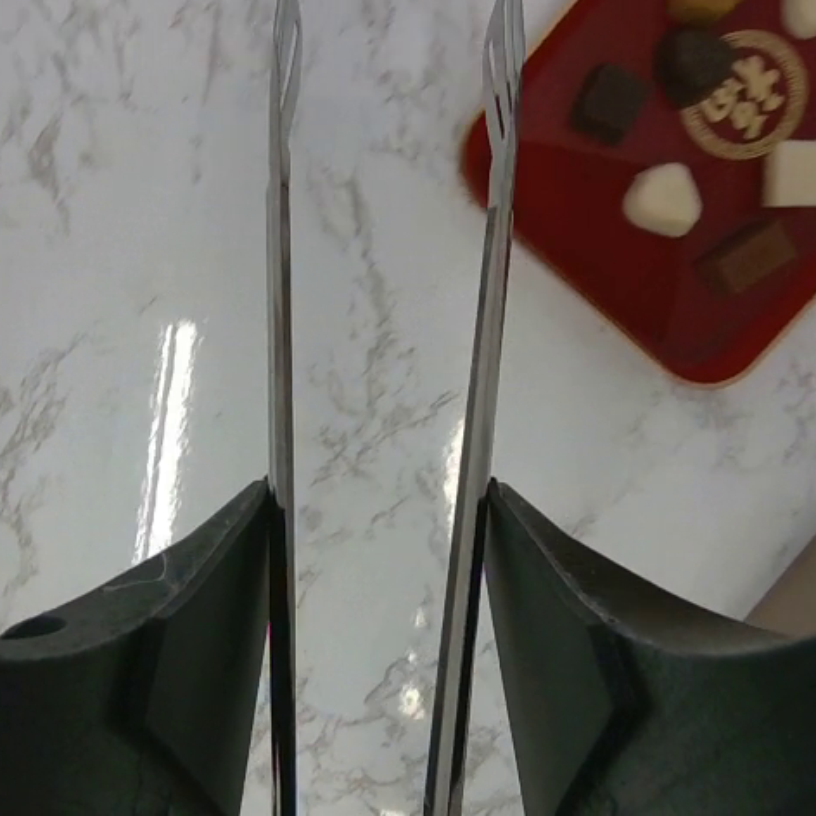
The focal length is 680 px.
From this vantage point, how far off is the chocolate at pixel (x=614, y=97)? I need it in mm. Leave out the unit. 290
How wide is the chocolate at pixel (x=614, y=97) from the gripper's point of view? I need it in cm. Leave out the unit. 3
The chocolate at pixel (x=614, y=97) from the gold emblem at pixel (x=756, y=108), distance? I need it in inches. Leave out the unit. 3
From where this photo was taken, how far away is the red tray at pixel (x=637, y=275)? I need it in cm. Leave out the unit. 32
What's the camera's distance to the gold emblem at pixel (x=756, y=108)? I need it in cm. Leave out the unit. 30
